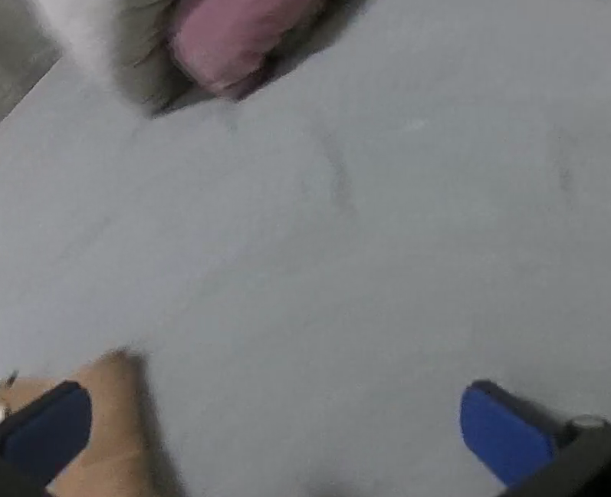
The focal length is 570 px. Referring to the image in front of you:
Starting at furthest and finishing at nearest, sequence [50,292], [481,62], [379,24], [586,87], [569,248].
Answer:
[50,292] → [379,24] → [481,62] → [586,87] → [569,248]

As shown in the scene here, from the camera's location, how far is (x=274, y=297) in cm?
25.0

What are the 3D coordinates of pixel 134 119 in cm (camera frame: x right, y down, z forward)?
(-16.9, -13.0, 54.2)

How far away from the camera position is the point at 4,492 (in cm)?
6.4

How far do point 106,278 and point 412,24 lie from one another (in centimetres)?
25.4

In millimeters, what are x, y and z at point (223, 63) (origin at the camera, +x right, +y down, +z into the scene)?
(-55, -127, 375)

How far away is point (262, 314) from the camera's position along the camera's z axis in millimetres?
247

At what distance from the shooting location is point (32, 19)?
1940 mm

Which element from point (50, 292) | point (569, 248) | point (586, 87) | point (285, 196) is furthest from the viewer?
point (50, 292)

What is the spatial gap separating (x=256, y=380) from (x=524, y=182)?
0.424 feet

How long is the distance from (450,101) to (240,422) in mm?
166

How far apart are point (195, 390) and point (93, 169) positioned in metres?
0.354

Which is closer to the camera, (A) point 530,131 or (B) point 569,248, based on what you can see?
(B) point 569,248

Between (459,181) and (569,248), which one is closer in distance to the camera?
(569,248)

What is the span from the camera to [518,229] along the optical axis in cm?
18.7

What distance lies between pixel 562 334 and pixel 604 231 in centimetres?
3.7

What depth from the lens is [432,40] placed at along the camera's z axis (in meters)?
0.285

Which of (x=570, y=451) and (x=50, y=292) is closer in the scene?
(x=570, y=451)

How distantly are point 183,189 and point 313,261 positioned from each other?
0.157 meters

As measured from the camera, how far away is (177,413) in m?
0.243

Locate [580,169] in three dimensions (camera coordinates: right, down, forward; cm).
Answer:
(9.6, -2.8, 18.2)

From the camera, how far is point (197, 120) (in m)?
0.428

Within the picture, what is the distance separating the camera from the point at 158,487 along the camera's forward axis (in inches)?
8.77
